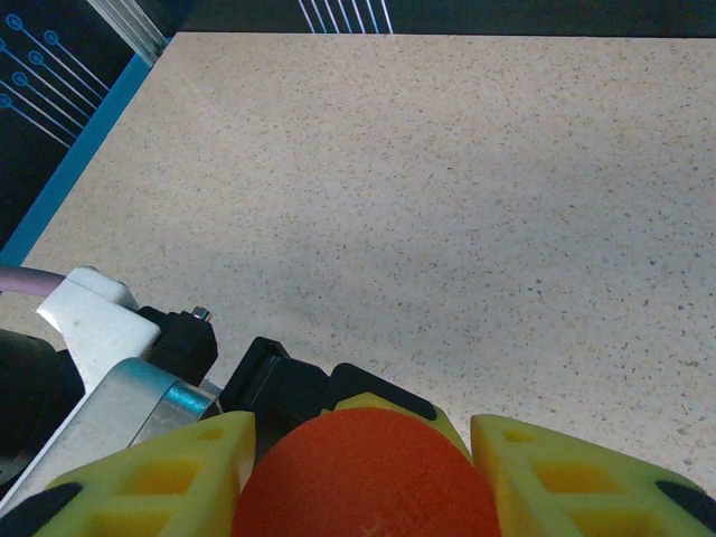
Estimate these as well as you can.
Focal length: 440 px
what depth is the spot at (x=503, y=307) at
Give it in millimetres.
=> 338
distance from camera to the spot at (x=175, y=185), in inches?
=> 20.6
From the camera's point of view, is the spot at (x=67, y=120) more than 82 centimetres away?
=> no
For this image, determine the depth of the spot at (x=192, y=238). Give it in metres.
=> 0.478
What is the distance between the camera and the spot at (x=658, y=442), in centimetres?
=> 27.2
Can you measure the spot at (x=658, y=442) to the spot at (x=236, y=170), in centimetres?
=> 45.6
